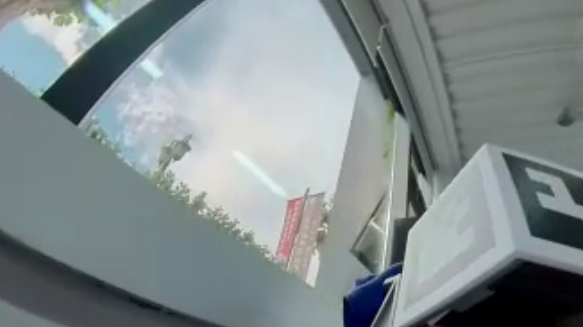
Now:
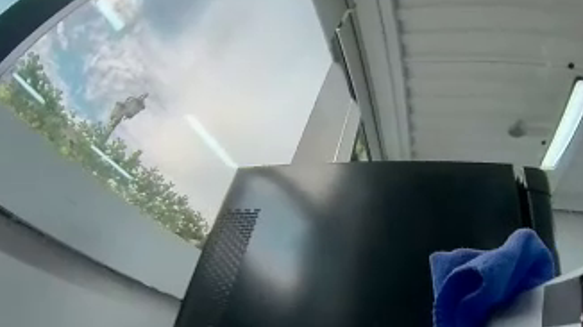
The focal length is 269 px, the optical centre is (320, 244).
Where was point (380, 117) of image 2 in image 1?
[426, 126]
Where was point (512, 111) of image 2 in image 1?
[556, 100]
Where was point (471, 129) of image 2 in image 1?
[517, 124]
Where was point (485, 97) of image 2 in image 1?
[527, 90]
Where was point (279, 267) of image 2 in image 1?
hidden
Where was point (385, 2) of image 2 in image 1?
[416, 12]
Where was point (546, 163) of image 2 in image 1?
out of view
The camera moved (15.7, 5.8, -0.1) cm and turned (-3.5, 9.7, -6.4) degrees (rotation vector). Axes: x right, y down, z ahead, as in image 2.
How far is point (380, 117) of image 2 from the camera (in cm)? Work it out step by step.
Match in image 1: (426, 126)
Lens distortion: too large to triangulate
Depth by eye: about 257.1 cm
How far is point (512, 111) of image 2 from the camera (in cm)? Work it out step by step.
Match in image 1: (556, 100)
Lens distortion: too large to triangulate
Depth by eye: about 232.3 cm
